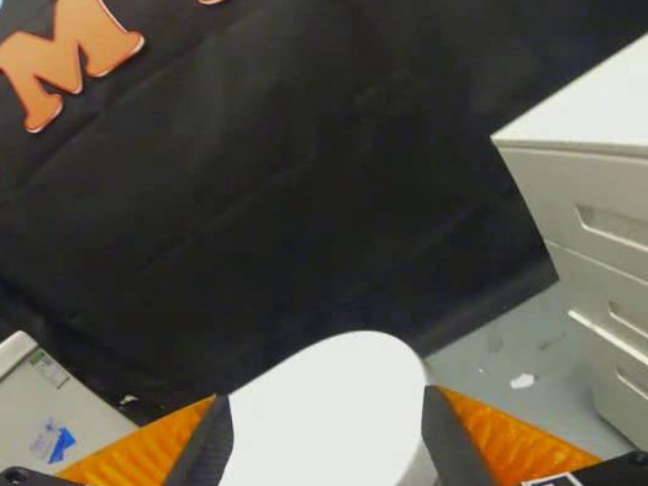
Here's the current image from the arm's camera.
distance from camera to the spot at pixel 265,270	45.7in
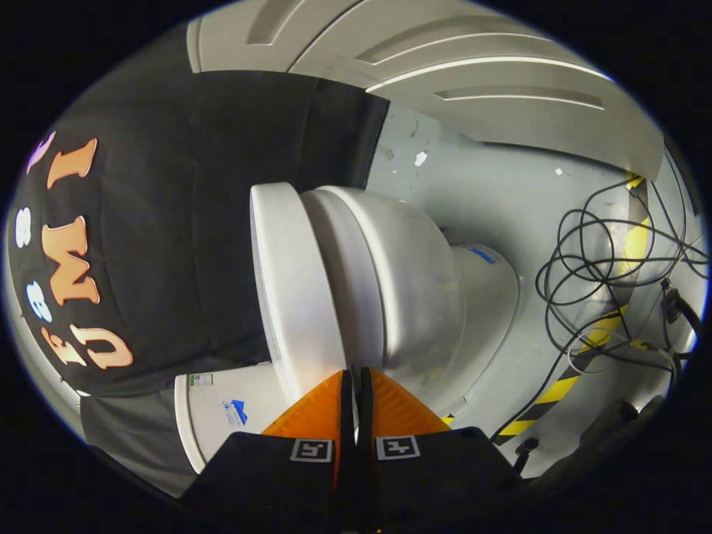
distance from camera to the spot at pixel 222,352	45.0in
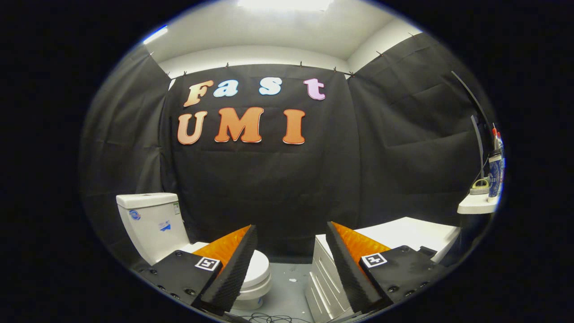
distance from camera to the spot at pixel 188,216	45.6in
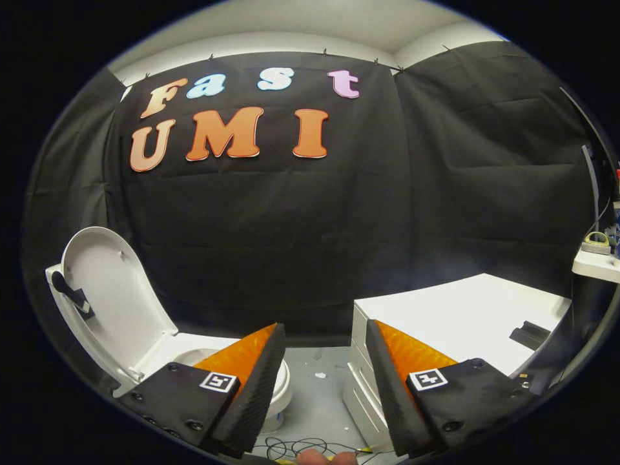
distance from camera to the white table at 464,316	13.7in
